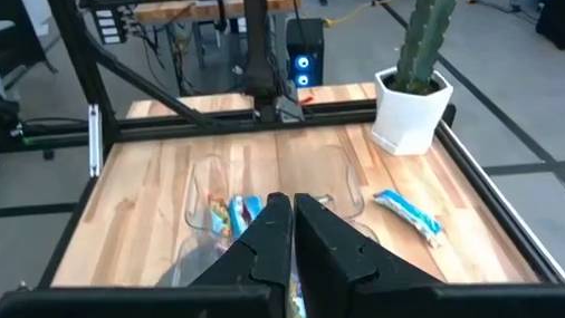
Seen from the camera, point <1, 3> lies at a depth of 261.3 cm.
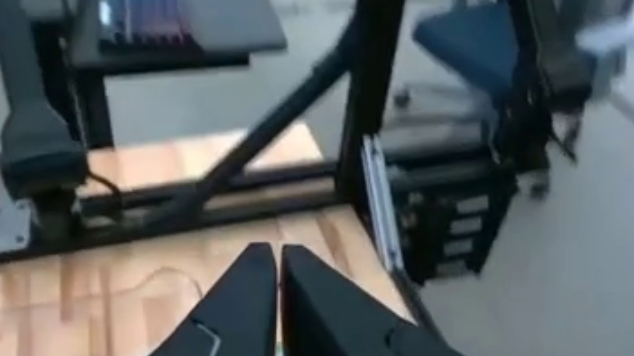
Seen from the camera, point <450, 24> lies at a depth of 198.1 cm.
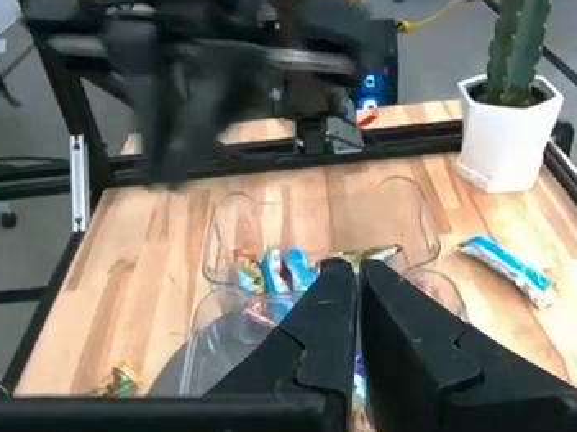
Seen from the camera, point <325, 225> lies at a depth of 77.3 cm.
